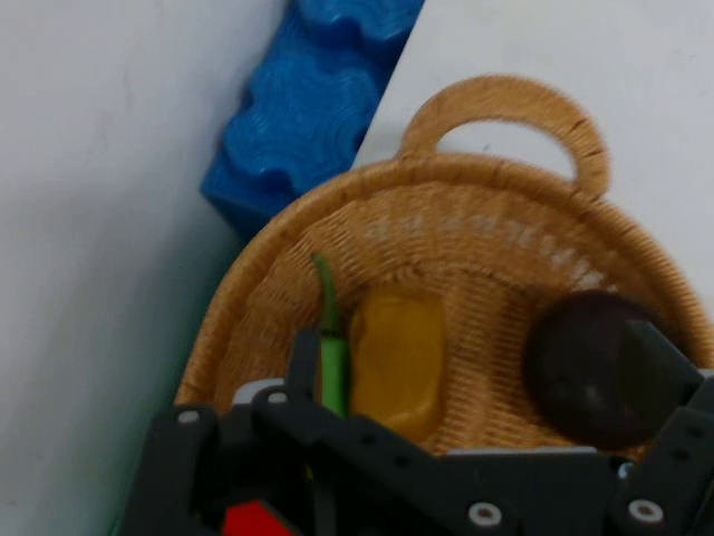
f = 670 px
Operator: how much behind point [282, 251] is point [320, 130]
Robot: by 164 mm
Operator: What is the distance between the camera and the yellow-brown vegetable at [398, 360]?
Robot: Close to 358 mm.
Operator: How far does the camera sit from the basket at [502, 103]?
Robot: Its depth is about 332 mm.
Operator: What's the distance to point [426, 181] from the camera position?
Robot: It's roughly 385 mm from the lens.
